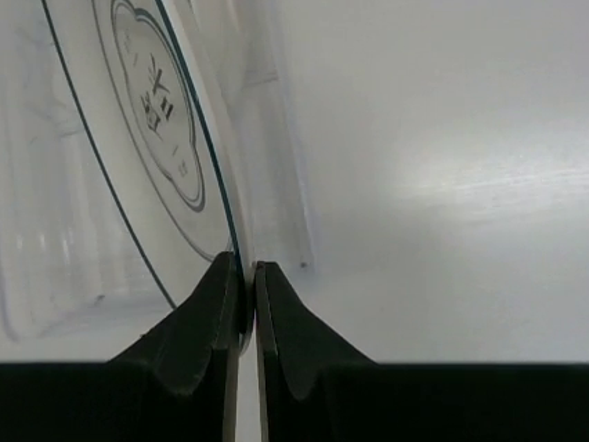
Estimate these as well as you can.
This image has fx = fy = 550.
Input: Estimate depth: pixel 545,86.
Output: 49.5 centimeters.
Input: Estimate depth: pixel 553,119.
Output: 49.4 centimeters.
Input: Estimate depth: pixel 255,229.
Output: 55.6 centimeters.
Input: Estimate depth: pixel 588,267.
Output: 49.1 centimeters.
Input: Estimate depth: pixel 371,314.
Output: 53.2 centimeters.
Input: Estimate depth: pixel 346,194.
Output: 53.5 centimeters.
